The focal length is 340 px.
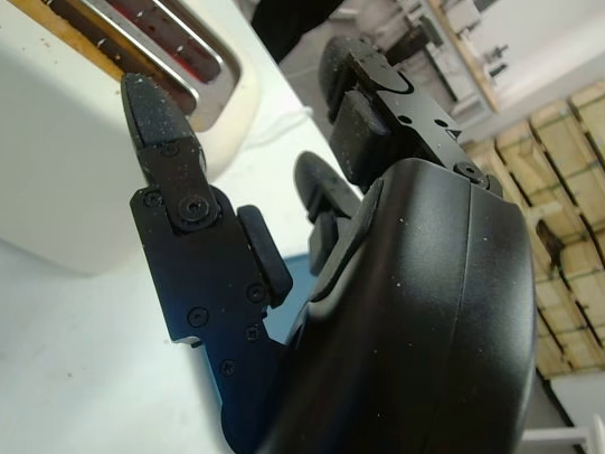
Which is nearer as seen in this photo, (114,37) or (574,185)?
(114,37)

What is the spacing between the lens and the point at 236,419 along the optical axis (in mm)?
62

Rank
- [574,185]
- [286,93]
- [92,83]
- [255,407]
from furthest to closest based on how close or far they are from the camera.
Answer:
[574,185] > [286,93] > [92,83] > [255,407]

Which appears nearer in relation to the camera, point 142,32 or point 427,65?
point 142,32

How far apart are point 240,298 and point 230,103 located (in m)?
0.145

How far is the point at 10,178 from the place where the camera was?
16.9 centimetres

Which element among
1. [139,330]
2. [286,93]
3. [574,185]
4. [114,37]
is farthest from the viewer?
[574,185]

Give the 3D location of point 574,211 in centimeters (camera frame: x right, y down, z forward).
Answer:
(207.3, -11.4, 259.1)

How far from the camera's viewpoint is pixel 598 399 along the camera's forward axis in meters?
2.873

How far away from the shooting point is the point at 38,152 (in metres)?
0.153

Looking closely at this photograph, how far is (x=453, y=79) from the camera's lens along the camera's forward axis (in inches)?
110.67

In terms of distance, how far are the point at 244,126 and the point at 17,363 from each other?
20.2cm

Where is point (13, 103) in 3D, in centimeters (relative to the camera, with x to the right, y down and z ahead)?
(-11.6, -5.0, 13.4)

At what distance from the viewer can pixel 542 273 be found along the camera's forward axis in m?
2.820

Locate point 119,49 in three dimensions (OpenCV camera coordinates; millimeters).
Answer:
(-92, -89, 170)

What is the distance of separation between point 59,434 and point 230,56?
0.843 feet

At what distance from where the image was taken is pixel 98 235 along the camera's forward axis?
20.0 centimetres

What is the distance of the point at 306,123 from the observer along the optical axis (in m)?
0.608

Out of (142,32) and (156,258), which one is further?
(142,32)

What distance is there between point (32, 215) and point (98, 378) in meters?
0.118

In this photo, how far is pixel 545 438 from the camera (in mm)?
1351

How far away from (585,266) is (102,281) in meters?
3.343
